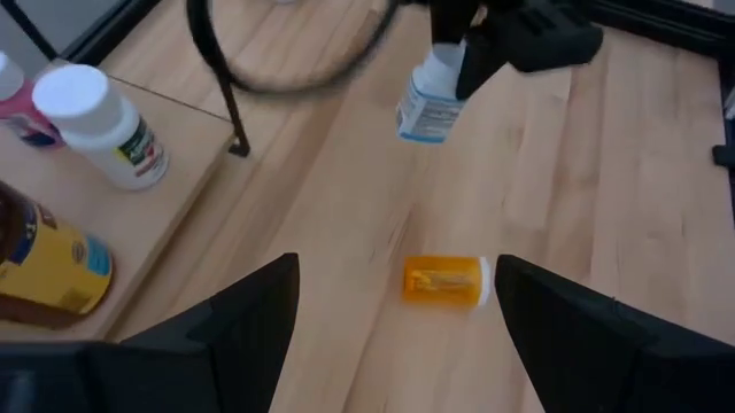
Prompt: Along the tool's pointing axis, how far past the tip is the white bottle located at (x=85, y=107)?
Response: It's 14.3 cm.

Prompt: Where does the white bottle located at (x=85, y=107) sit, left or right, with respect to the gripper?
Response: Hmm, left.

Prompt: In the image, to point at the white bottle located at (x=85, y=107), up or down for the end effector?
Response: Camera frame says up.

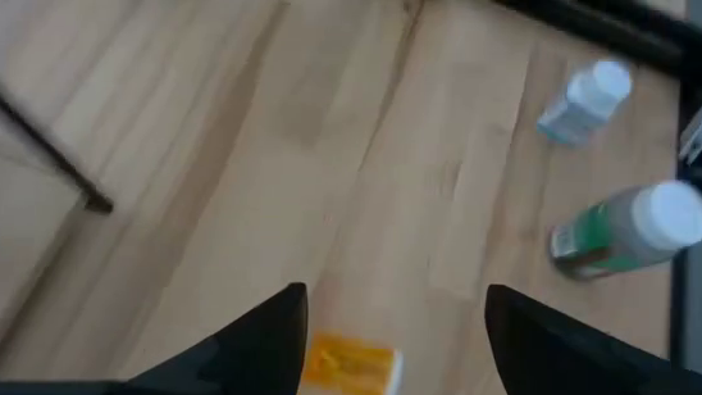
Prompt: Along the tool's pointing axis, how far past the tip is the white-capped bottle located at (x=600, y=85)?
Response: It's 29.6 cm.

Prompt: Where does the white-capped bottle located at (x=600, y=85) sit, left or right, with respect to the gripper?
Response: Hmm, right.

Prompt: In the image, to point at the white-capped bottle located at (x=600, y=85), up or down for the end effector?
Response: Camera frame says up.

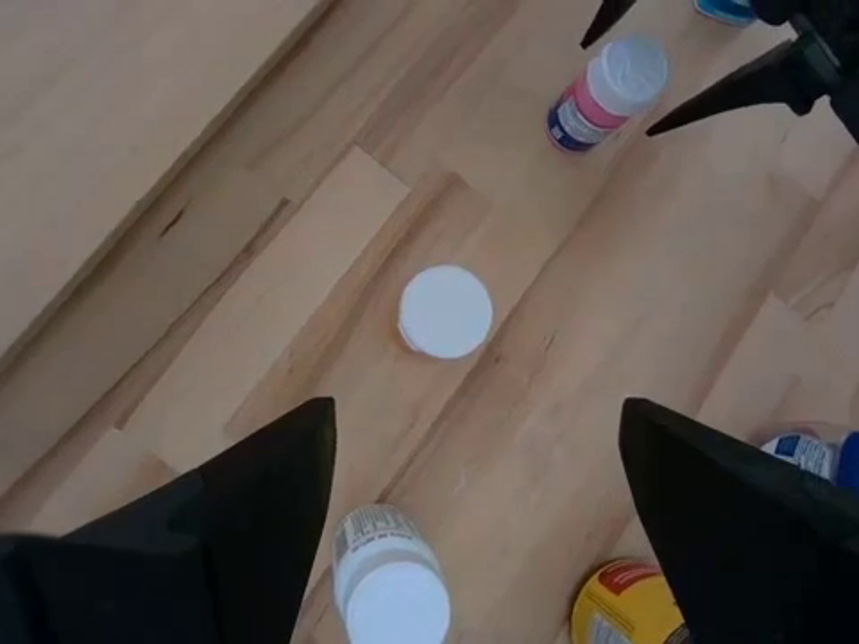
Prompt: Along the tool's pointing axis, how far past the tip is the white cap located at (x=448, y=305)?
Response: It's 16.9 cm.

